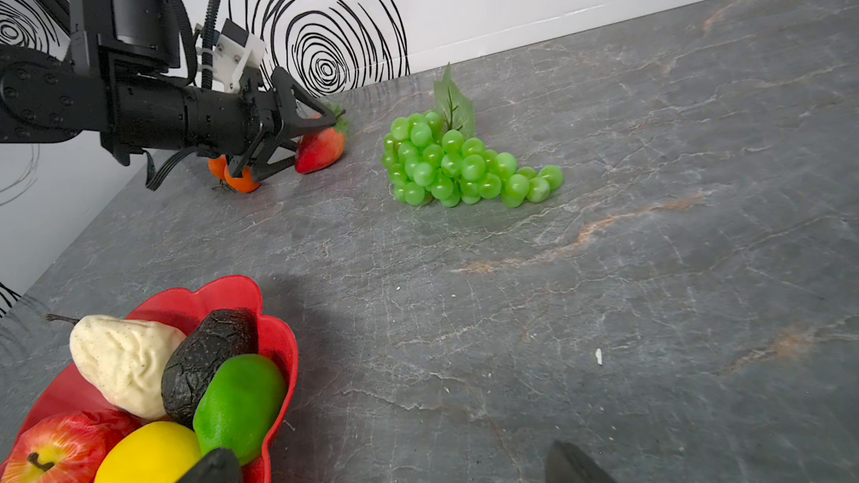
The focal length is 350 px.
If the robot picked up the red strawberry at (320, 149), it would carry it to the yellow lemon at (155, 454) by moving it to the left in the frame.
In the frame, the red apple relative to the red strawberry at (320, 149) is on the left.
Vertical direction of the dark avocado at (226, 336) from the red apple in the frame: up
The correct sideways move for the gripper to avoid the dark avocado is to the right.
depth from camera, the red strawberry at (320, 149) vs the dark avocado: farther
Pushing the red strawberry at (320, 149) to the yellow lemon moves it, in depth from the camera, closer
the depth move for the red strawberry at (320, 149) to reach the red apple, relative to the camera, is closer
